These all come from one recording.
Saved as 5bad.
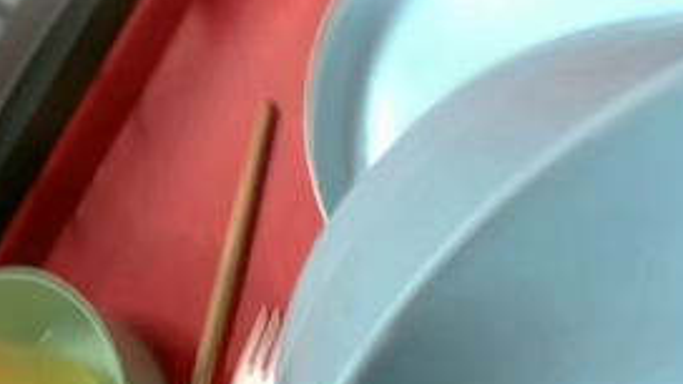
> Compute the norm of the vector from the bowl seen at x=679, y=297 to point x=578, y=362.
1.8 cm
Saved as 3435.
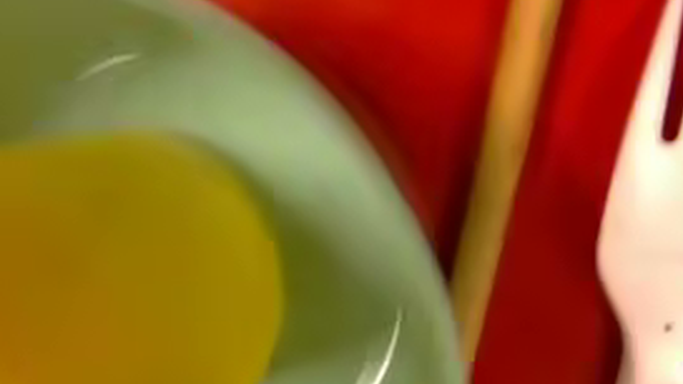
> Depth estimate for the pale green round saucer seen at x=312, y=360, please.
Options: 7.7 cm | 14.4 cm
14.4 cm
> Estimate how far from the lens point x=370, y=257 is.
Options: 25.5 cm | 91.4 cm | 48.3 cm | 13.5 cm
13.5 cm
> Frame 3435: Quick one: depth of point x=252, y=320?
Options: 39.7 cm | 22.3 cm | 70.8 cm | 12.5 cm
12.5 cm
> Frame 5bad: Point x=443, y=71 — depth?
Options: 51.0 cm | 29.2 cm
29.2 cm
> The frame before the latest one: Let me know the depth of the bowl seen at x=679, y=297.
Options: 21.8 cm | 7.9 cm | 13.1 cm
13.1 cm
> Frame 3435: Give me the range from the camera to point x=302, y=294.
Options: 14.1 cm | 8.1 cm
14.1 cm
